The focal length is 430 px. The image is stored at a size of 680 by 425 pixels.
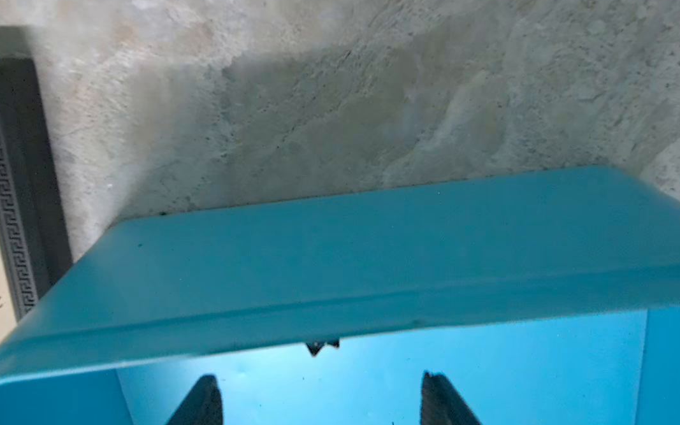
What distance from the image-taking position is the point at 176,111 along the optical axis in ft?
0.41

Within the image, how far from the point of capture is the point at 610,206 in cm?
11.2

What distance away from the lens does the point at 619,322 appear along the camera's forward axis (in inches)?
6.08

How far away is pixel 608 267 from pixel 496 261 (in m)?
0.02

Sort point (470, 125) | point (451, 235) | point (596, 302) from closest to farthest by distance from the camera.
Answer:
point (596, 302)
point (451, 235)
point (470, 125)

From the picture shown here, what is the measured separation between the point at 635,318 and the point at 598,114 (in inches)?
2.71

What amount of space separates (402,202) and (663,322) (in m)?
0.09

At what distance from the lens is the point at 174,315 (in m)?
0.09

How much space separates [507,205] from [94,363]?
10.2 centimetres

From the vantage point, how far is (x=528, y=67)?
0.398 ft

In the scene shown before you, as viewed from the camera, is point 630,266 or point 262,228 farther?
point 262,228

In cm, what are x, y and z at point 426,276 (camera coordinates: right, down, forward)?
(1.8, 1.2, 9.4)

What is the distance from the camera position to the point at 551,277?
90 mm

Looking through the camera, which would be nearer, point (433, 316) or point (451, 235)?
point (433, 316)

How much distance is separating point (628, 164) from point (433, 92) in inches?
2.50

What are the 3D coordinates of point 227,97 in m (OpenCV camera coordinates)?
(-0.033, -0.032, 0.122)

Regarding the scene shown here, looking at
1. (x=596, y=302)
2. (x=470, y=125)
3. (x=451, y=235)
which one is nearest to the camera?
(x=596, y=302)

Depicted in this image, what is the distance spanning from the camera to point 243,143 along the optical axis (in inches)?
5.04

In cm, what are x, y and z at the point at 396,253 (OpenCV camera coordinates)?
(1.3, 0.8, 10.3)

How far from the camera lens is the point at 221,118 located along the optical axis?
0.410ft

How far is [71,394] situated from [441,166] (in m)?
0.13

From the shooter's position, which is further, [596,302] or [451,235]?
[451,235]

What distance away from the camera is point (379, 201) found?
12.7 centimetres
